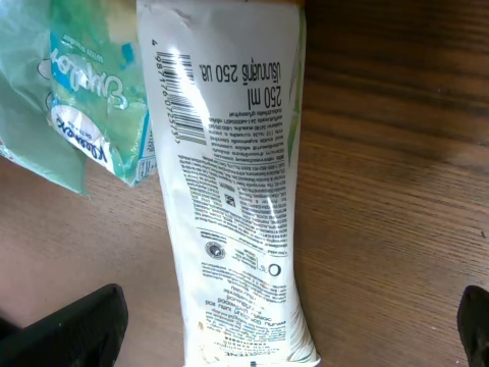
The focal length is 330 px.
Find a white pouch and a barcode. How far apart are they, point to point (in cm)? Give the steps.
White pouch: pixel (222, 46), depth ≈ 7.9 cm
Barcode: pixel (176, 76), depth ≈ 8.6 cm
Offset across the image ≈ 1.4 cm
Depth offset = 8.6 - 7.9 = 0.7 cm
Distance = sqrt(offset across the image^2 + depth offset^2) = sqrt(1.4^2 + 0.7^2) = 1.6 cm
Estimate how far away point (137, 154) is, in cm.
13.6
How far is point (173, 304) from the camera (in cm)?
22.5
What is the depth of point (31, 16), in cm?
11.6
